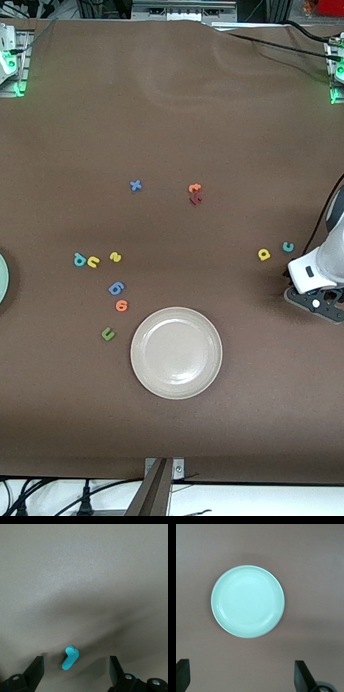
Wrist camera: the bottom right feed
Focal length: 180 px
Up/down to aim the fingers at the green plate at (247, 601) (camera frame) = up
camera depth of the green plate at (247, 601) (inches) = 19.9
